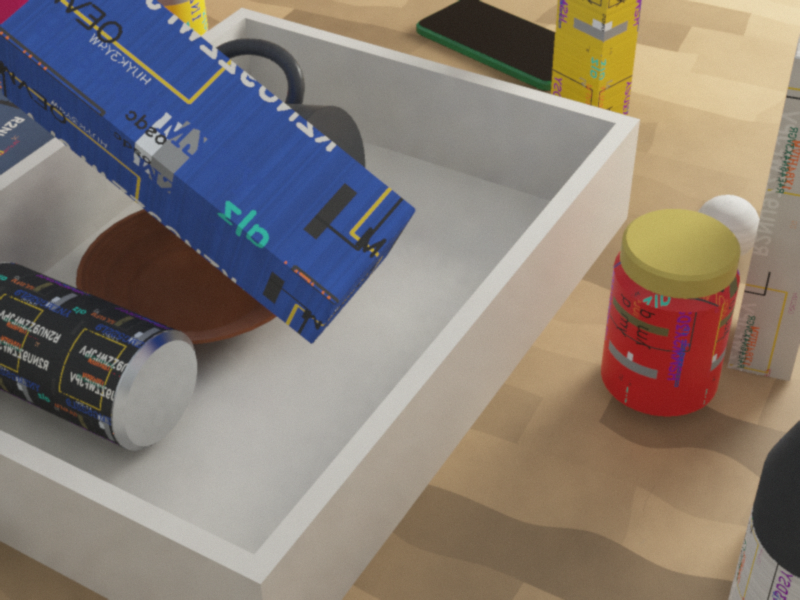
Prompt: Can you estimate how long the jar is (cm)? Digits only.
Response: 11.0

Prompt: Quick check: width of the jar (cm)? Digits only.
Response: 6.2

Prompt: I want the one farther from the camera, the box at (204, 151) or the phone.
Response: phone

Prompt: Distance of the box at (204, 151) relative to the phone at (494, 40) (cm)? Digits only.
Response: 43.3

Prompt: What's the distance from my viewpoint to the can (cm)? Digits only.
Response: 62.4

